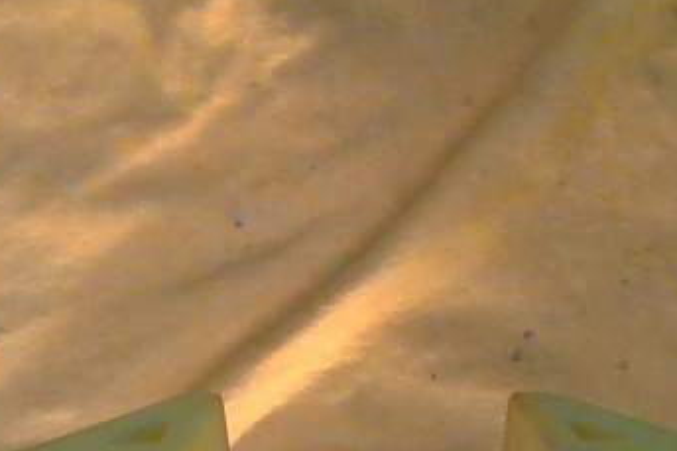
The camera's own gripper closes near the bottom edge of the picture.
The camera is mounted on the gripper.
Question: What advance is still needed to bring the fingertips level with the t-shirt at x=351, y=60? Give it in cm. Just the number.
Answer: 13.9

